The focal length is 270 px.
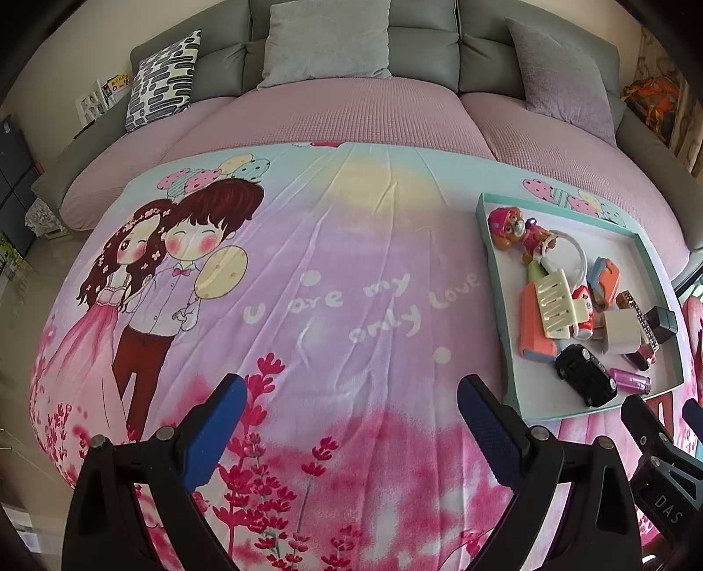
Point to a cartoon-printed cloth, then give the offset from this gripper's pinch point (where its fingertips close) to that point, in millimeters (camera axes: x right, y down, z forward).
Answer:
(308,272), offset (-39, -64, 121)

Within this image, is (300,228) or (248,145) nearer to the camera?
(300,228)

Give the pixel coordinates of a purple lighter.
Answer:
[633, 379]

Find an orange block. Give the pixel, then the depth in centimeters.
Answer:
[534, 330], 18.3 centimeters

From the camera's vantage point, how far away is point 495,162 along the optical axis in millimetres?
339

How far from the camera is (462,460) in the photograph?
159 millimetres

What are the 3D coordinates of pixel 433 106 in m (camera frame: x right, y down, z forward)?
(0.190, -0.450, 0.476)

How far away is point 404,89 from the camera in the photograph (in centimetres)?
52.9

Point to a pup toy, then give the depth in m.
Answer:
(511, 224), 0.227 m

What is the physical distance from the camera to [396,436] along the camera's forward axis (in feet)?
0.574

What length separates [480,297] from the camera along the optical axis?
226mm

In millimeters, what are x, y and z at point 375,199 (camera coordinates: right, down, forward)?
(29, -118, 293)

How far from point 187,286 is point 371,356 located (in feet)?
0.682

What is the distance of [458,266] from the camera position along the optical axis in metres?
0.243

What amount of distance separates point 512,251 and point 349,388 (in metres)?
0.214

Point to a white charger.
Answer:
(621, 331)

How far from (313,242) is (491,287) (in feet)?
0.591

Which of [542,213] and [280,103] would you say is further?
[280,103]

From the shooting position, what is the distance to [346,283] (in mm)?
244

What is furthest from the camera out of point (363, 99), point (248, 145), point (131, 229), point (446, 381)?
point (363, 99)

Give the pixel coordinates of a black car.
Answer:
[585,373]

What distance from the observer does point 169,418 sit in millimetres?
182

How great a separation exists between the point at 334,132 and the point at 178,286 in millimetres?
365
